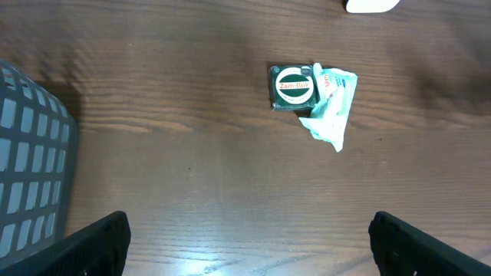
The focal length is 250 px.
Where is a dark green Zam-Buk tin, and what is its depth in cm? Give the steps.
Location: (294, 92)
Opposite edges: (270, 88), (314, 86)
Span in pixels = √((314 - 270)² + (88 - 86)²) = 44 px
Real span ≈ 6.5 cm
Distance = focal length × real span / span in pixels = 250 × 6.5 / 44 = 36.9 cm
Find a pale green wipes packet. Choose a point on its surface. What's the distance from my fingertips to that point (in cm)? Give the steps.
Where the fingertips would meet: pixel (245, 226), depth ≈ 9.5 cm
Pale green wipes packet: pixel (326, 123), depth ≈ 34.6 cm
Ahead = object depth - fingertip depth = 34.6 - 9.5 = 25.1 cm
Right of the fingertips ≈ 11.1 cm
Down from the fingertips ≈ -5.5 cm
Distance = √(ahead² + right² + down²) = √(25.1² + 11.1² + (-5.5)²) = 28.0 cm
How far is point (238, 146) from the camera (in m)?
0.366
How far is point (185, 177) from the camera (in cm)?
35.2
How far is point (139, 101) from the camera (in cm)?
36.2
